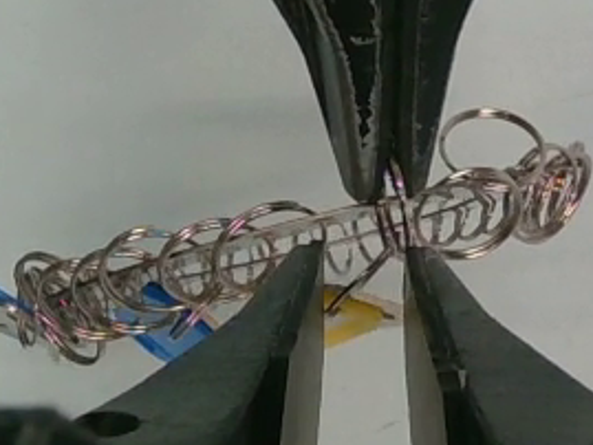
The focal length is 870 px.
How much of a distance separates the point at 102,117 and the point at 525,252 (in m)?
0.227

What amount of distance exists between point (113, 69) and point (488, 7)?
21.6cm

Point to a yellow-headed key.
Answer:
(353, 320)

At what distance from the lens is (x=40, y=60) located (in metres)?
0.383

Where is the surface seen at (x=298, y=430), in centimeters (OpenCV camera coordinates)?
(0.0, 2.5, 10.6)

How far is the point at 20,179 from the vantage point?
0.371 m

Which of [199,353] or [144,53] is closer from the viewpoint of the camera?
[199,353]

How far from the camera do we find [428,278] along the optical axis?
0.403 feet

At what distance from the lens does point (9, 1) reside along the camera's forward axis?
383 millimetres

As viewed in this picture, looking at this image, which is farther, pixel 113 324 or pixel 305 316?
pixel 113 324

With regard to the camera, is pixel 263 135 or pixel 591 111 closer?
pixel 263 135

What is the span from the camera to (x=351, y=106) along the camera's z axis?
0.449ft

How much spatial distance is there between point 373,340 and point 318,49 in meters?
0.288

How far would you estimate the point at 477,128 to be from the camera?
0.459 meters

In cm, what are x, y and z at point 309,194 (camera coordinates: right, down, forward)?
(0.7, -1.4, 41.6)

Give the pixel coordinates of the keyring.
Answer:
(228,254)

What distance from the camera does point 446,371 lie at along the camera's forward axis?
0.090m

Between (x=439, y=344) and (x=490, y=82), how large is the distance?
1.288 feet

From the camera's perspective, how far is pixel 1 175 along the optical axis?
1.208ft
